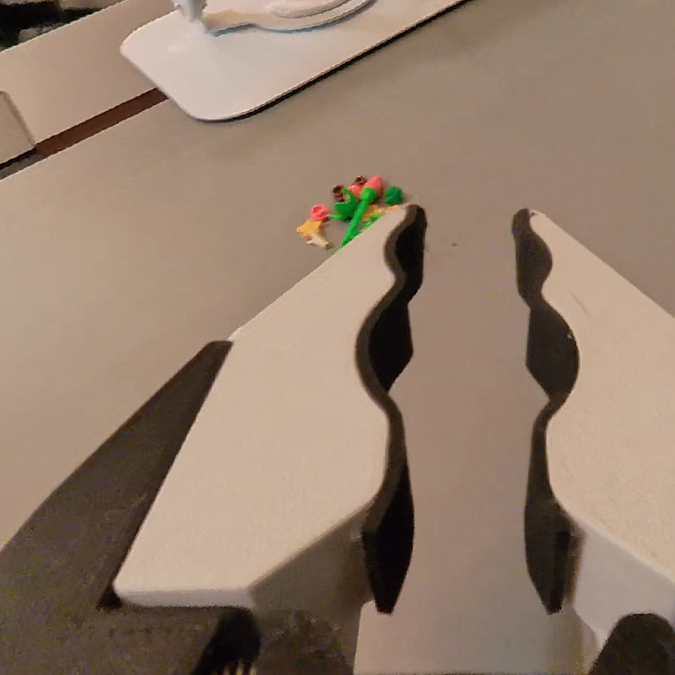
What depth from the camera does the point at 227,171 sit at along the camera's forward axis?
335mm

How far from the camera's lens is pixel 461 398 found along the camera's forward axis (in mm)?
212

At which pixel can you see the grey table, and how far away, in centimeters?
(633, 186), 24.4 centimeters

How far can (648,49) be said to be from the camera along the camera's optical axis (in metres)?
0.297

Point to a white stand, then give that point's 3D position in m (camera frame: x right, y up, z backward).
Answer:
[322,13], at (-0.004, 0.201, -0.402)

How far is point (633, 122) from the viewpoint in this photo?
0.876ft

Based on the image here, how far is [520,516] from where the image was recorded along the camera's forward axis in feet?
0.600

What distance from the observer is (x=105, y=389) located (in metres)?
0.266

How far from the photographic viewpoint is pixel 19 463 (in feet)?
0.841

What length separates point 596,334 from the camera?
0.091 m
